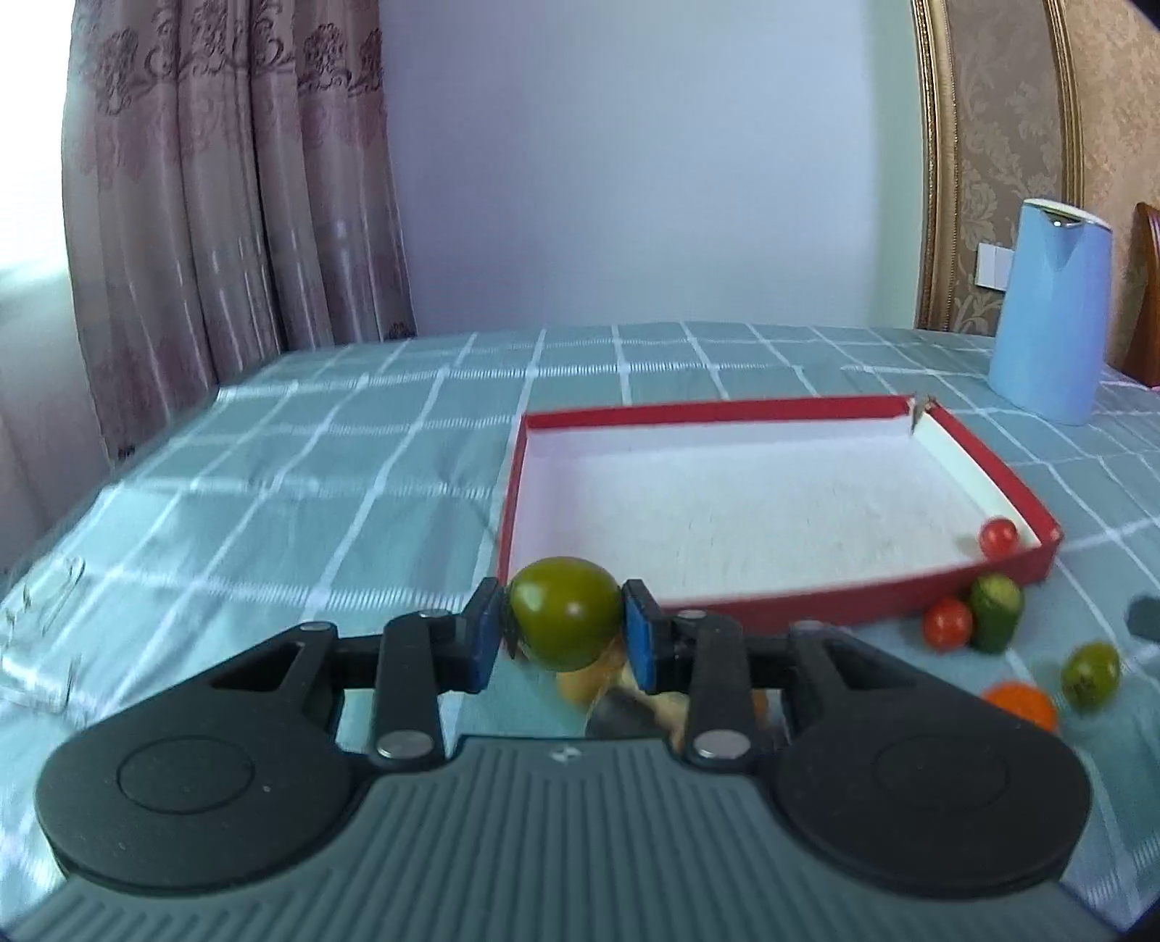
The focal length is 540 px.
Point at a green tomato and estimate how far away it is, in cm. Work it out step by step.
Location: (565, 603)
Endpoints: (550, 557), (588, 664)
Apparent size = √((588 − 550)² + (664 − 557)²) = 114 px
Real size ≈ 3.1 cm
Distance from the camera = focal length × real size / apparent size = 540 × 3.1 / 114 = 14.7 cm
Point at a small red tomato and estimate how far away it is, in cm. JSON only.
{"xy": [948, 622], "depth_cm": 19.4}
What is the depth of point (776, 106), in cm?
88.1
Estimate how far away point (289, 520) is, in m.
0.33
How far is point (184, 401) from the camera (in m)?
0.78
